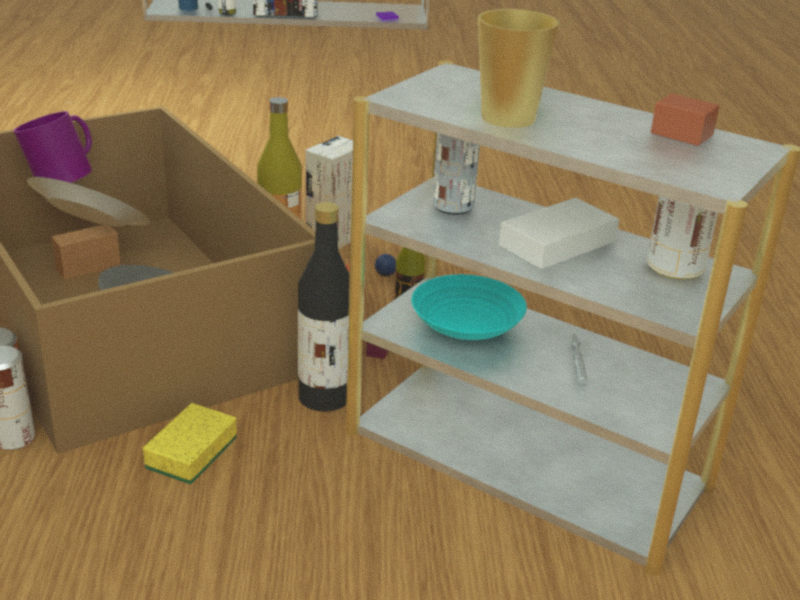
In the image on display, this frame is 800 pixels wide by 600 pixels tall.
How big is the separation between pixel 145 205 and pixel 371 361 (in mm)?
617

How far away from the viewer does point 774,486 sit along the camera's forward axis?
1371mm

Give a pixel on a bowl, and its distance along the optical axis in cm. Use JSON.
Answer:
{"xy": [468, 306], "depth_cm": 139.9}

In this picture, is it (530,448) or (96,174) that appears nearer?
(530,448)

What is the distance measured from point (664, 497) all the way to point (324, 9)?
7.982 feet

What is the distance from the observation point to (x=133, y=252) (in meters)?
1.845

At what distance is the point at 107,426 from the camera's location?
1.386 meters

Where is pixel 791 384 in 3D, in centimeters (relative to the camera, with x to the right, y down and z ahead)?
(59.6, 12.9, 158.2)

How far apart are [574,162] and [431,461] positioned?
0.484 meters

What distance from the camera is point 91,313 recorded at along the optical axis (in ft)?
4.249

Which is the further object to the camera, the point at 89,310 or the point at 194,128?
the point at 194,128

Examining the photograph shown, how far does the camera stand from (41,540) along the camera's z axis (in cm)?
122.5

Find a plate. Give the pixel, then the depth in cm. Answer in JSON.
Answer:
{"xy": [87, 203], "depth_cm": 166.8}

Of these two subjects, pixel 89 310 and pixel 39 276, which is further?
pixel 39 276

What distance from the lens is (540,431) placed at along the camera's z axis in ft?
4.684

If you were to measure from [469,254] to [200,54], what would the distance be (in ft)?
6.148

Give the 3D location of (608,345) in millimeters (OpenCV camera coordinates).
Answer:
(269, 59, 1338)

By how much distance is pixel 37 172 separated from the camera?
1683 mm

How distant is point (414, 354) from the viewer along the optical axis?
1.308 metres
